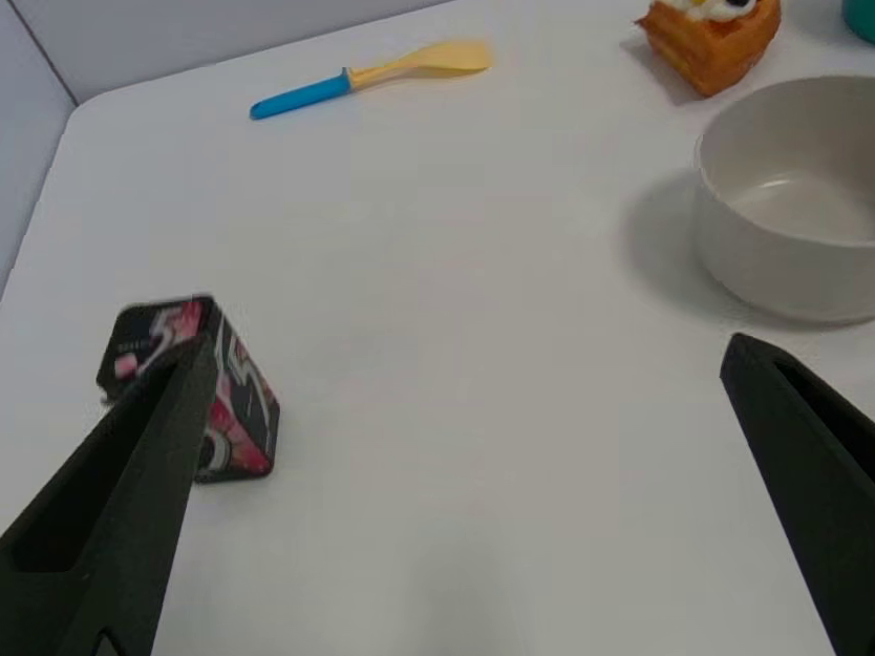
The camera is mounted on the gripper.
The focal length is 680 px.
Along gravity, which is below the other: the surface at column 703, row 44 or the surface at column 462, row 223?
the surface at column 462, row 223

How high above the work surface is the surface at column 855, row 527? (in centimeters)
15.9 cm

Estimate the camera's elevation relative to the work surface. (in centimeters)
24.6 cm

